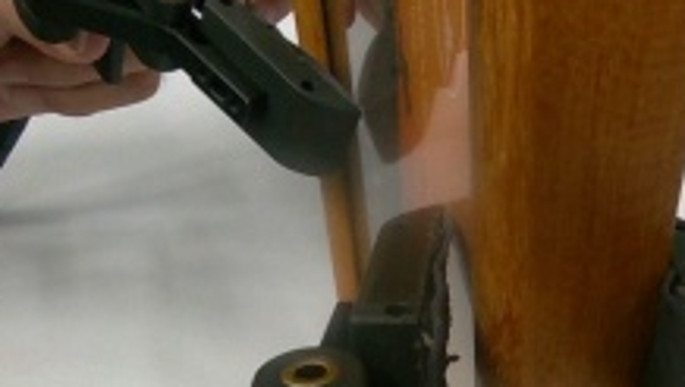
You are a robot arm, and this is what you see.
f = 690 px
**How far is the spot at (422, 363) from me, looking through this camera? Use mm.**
approximately 71 mm

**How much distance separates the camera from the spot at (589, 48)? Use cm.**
approximately 6.2 cm

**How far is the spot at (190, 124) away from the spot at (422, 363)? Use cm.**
approximately 33.3 cm

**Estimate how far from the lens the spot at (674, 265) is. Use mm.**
approximately 78 mm

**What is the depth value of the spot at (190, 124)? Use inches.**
approximately 15.3 in

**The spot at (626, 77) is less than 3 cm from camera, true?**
no

